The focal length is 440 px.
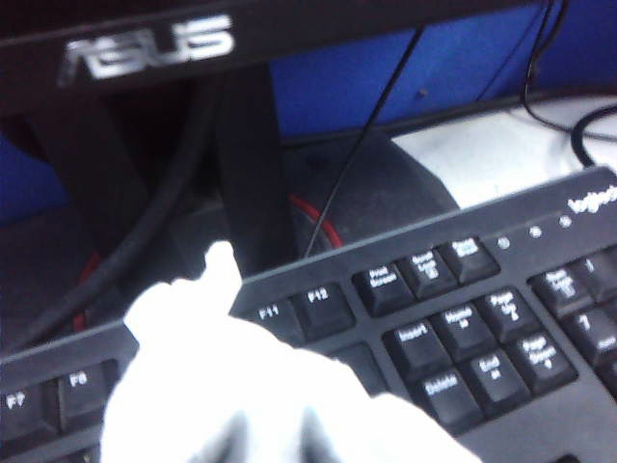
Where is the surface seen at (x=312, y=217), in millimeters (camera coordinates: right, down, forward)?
(-2, -8, 222)

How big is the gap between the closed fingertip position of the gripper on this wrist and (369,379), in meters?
0.049

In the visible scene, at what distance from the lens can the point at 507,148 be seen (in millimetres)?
261

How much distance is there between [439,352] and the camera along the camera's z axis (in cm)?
14.0

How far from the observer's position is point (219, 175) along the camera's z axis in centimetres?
14.6

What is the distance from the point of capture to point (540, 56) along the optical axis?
1.004 feet

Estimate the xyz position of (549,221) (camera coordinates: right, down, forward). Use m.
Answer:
(0.092, -0.005, 0.175)

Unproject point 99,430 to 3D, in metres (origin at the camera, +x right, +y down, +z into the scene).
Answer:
(-0.062, 0.057, 0.126)

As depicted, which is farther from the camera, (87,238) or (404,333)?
(87,238)

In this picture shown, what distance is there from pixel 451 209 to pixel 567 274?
7.4cm

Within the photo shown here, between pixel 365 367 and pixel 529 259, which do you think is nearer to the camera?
pixel 365 367

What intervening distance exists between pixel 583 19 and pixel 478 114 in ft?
0.359

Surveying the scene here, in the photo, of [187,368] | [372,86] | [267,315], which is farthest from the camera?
[372,86]

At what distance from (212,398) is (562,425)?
10.4cm

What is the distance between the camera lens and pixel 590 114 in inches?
10.67

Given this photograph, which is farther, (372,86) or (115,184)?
(372,86)

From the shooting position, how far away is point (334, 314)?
148 millimetres

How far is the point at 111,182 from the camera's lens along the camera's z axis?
13.6 centimetres

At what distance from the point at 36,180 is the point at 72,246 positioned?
38 mm

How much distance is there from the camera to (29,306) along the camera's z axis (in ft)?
0.625

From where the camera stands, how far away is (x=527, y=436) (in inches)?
4.98

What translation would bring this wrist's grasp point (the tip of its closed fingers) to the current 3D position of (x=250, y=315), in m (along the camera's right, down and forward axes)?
(-0.013, -0.010, 0.051)

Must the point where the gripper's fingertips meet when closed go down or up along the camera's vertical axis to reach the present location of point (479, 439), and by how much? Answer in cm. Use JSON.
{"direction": "down", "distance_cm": 2.1}

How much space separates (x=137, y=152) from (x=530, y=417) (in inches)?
5.60

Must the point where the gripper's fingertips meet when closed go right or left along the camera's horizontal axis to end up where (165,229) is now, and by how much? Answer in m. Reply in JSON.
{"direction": "left", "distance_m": 0.041}

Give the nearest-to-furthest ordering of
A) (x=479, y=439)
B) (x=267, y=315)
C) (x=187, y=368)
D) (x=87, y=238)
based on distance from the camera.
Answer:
(x=187, y=368) < (x=479, y=439) < (x=267, y=315) < (x=87, y=238)

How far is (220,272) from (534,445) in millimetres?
101
